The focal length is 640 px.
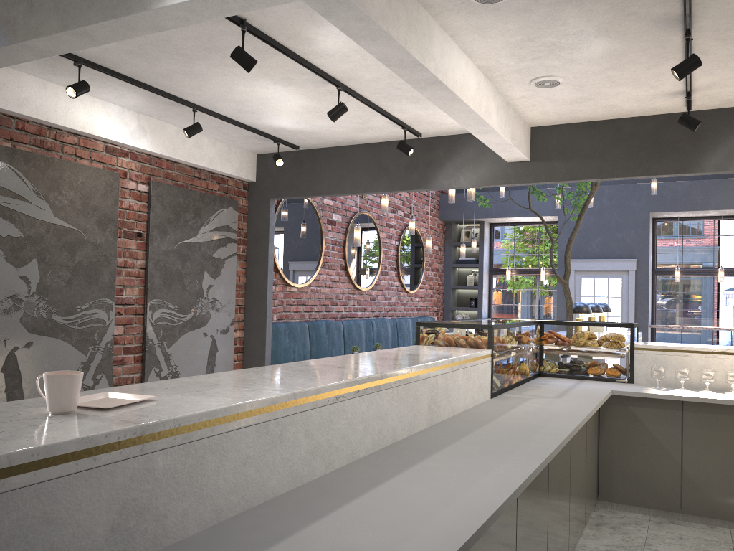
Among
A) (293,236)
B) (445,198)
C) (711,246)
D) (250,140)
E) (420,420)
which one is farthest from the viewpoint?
(445,198)

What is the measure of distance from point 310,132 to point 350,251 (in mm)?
3275

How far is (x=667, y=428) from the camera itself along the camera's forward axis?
14.2 ft

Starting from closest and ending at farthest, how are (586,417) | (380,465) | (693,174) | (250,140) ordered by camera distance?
(380,465) < (586,417) < (693,174) < (250,140)

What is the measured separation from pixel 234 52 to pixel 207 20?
2.13ft

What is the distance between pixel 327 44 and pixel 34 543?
337 cm

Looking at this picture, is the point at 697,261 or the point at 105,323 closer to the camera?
the point at 105,323

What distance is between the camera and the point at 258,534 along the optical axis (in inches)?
62.4

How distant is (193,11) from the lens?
2827mm

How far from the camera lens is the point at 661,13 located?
134 inches

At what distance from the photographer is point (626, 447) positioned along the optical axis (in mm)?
4436

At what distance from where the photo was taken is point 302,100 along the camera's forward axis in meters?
5.06

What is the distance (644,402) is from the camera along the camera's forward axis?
14.4ft

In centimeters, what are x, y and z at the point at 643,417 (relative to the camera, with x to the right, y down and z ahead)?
(191, 94, 439)

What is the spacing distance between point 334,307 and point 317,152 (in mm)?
2727

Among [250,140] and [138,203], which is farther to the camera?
[250,140]

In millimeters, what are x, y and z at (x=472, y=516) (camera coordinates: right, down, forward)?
(290, 648, 1757)

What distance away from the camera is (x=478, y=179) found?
584 cm

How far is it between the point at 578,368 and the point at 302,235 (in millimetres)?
4087

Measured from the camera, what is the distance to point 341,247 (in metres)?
8.94

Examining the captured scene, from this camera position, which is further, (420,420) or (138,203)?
(138,203)

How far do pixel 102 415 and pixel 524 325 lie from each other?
3587 millimetres

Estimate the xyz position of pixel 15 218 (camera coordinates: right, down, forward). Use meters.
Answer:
(-2.53, -0.45, 4.58)
